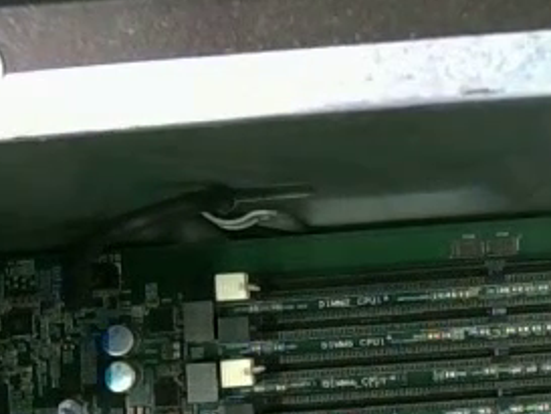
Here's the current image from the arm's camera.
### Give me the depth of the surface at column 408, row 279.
approx. 20.2 centimeters

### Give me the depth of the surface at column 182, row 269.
approx. 21.0 centimeters

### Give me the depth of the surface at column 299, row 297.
approx. 20.2 centimeters

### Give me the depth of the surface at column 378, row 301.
approx. 20.2 centimeters

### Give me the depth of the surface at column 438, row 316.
approx. 19.9 centimeters

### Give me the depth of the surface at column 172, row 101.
approx. 6.1 centimeters

